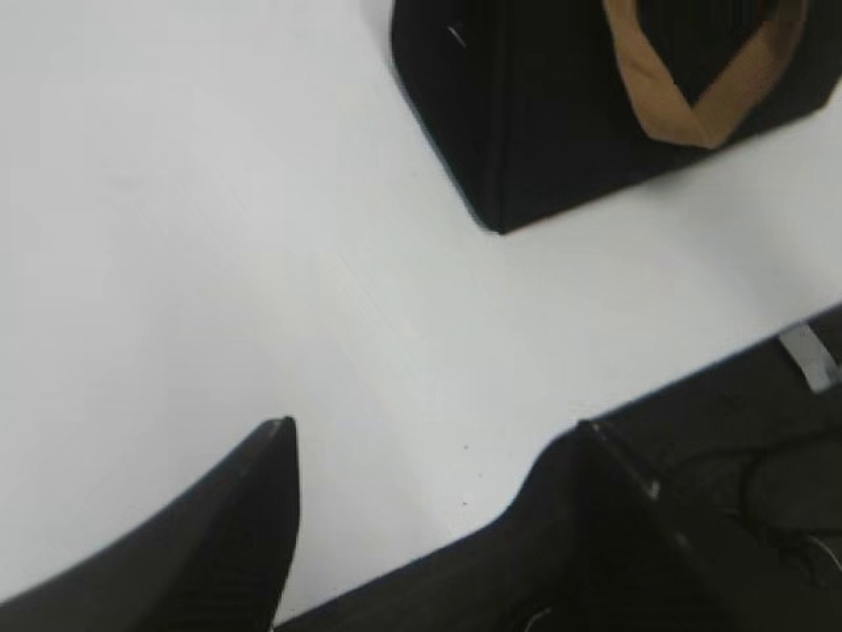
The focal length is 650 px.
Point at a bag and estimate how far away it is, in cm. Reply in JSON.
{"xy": [557, 104], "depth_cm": 30.7}
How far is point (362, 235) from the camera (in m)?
0.389
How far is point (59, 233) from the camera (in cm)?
38.6
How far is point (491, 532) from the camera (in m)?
0.317
